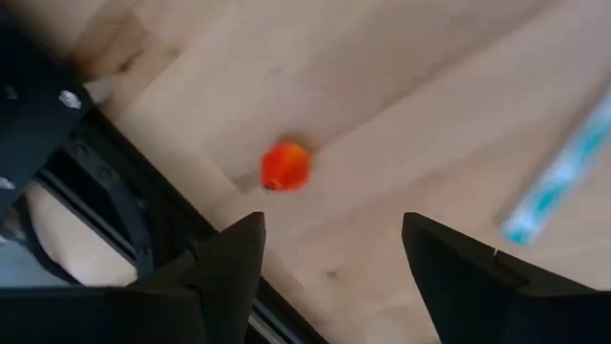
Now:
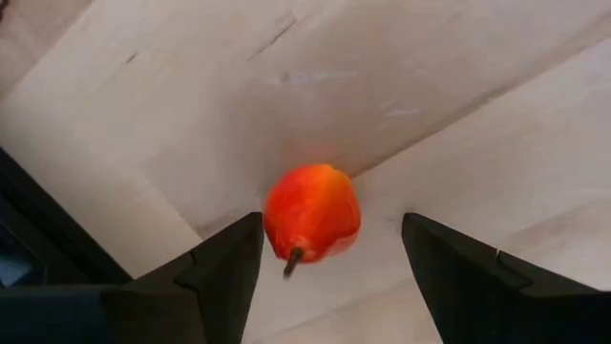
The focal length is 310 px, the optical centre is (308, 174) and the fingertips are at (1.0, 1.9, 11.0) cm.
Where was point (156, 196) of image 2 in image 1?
[208, 162]
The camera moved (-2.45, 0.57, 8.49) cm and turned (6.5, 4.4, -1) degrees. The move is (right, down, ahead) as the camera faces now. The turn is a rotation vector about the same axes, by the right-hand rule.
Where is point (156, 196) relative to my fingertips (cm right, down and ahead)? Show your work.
Match in image 1: (208, 162)
Lens distortion: small
With the camera's turn undone = (208, 162) rotated by (-6.5, -4.4, 1) degrees = (181, 195)
Shift in x = 181 - 156 = 25 px
Pixels from centre = 181 - 308 = -127 px
Depth = (focal length * move right - pixels from centre * move ahead) / shift = (310 * (-2.45) - (-127) * 8.49) / 25 = (-759.5 - (-1078.23)) / 25 = 318.73 / 25 = 12.7 cm
Right of the camera = (x - centre x) * depth / focal length = (156 - 308) * 12.7 / 310 = -6.2 cm
Down from the camera = (y - centre y) * depth / focal length = (196 - 174) * 12.7 / 310 = 0.9 cm
From the fingertips = (right, down, depth) - fingertips = (-6.2, 0.9, 12.7) - (1.0, 1.9, 11.0) = (-7.2, -1.0, 1.7) cm
Between the fingers? no
